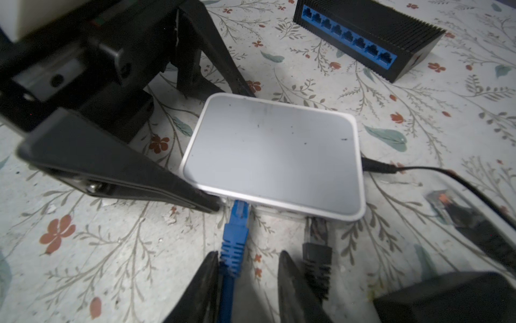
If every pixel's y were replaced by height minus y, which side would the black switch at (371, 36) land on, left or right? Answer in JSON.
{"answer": "right"}

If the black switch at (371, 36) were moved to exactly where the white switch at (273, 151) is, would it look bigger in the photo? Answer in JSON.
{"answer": "yes"}

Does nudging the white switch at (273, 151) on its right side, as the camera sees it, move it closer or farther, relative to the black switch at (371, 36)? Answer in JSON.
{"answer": "farther"}

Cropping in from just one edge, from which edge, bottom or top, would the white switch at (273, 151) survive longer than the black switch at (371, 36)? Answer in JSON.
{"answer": "top"}

